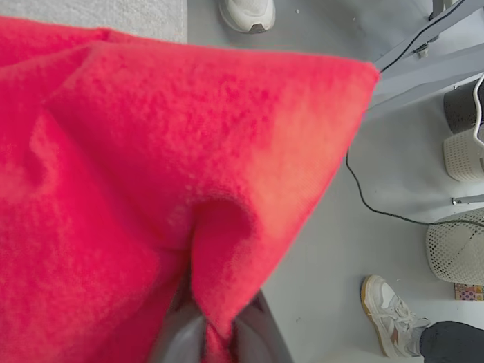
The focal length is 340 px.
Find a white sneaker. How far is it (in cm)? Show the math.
Location: (245, 5)
Edges: (220, 6), (274, 6)
Apparent span = 274 - 220 = 54 px
Actual span ≈ 10.7 cm
Depth = focal length · actual span / apparent span = 340 · 10.7 / 54 = 67.4 cm
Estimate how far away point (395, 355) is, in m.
1.039
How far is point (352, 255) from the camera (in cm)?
103.6
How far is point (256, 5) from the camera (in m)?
0.628
